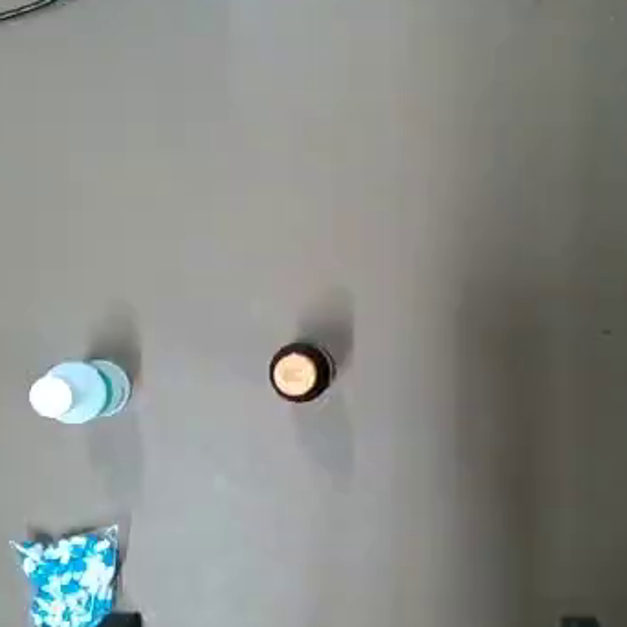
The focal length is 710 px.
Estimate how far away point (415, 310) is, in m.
0.594
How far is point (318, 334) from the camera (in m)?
0.592
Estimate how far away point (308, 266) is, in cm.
58.9
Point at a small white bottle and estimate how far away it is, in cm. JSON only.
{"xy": [74, 391], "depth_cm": 49.9}
